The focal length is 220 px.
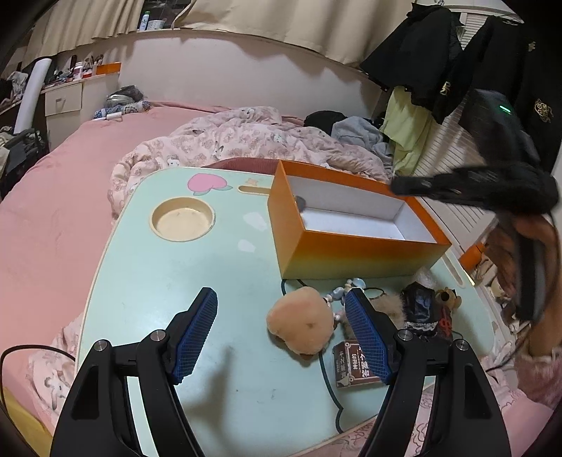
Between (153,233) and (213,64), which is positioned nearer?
(153,233)

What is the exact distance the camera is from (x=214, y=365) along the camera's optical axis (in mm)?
141

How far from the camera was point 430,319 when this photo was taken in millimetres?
177

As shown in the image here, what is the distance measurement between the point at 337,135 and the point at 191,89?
1136 mm

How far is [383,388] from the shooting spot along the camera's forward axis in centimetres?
14.9

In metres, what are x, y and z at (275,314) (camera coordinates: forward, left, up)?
(0.160, 0.002, -0.062)

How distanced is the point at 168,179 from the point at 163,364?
0.973ft

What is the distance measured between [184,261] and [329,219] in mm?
203

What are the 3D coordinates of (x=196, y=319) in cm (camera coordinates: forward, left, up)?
(8.6, 3.6, -3.7)

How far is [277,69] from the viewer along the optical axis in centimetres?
111.8

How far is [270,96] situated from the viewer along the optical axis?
4.099 feet

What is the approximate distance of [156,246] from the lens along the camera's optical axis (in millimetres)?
205

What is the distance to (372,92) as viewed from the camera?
109.7 cm

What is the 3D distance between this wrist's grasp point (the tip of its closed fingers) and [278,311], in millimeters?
39

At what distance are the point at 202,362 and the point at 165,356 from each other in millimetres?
94

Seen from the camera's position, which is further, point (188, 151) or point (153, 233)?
point (188, 151)

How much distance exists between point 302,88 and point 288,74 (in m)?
0.137

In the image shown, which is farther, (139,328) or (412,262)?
(412,262)

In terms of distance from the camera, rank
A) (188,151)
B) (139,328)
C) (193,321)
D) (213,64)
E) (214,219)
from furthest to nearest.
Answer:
(213,64) > (188,151) > (214,219) > (139,328) > (193,321)

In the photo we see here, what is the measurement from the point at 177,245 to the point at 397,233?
0.339 meters

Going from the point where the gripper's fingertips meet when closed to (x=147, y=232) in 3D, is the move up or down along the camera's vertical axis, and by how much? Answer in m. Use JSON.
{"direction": "up", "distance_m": 0.038}

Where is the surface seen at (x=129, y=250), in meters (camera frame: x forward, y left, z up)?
(0.189, 0.158, -0.016)

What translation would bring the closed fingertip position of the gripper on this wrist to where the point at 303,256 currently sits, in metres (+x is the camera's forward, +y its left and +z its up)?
(0.069, -0.024, 0.015)

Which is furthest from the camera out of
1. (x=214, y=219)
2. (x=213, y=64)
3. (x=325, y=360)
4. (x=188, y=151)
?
(x=213, y=64)

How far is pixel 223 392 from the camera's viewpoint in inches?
4.99

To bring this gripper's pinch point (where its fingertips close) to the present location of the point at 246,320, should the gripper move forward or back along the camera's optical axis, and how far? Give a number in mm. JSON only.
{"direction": "forward", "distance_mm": 48}

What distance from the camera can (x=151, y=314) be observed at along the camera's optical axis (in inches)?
6.04
